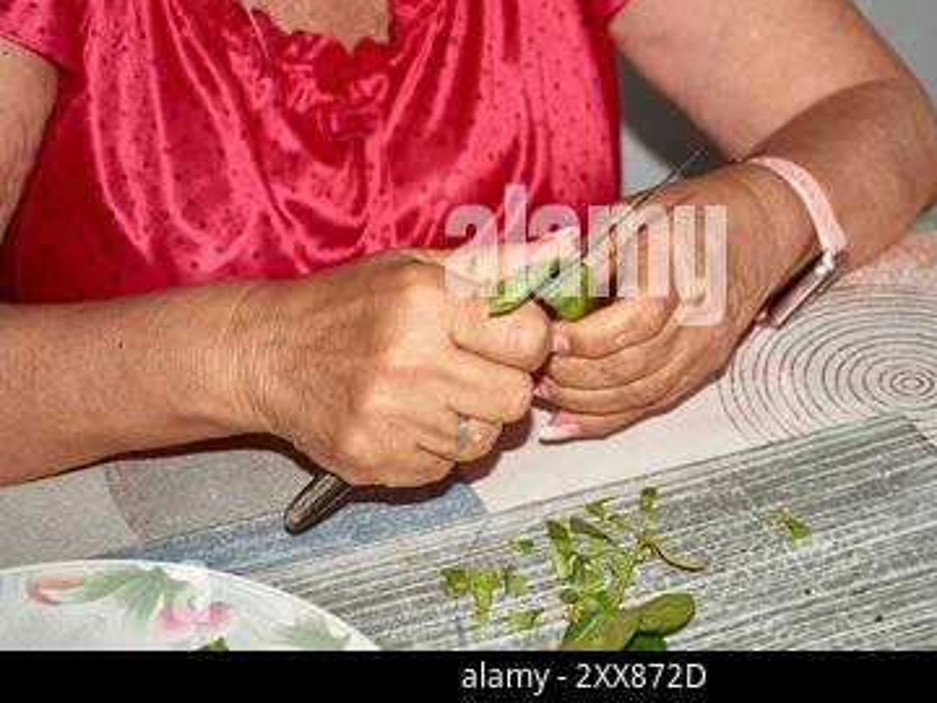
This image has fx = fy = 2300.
Distance of the pink wristband from the lens?
Options: 13.0 inches | 23.3 inches | 7.3 inches | 41.6 inches
Answer: 41.6 inches
